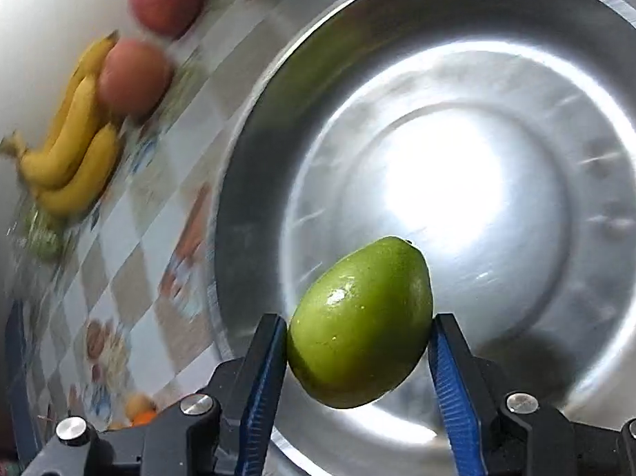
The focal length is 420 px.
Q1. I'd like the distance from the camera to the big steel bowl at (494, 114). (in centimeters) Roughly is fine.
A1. Maybe 17 cm.

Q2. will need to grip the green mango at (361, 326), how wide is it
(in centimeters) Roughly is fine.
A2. Probably around 5 cm.

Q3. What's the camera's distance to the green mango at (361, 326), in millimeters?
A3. Depth: 108 mm.

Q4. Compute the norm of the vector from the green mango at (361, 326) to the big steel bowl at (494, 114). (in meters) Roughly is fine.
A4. Roughly 0.11 m.

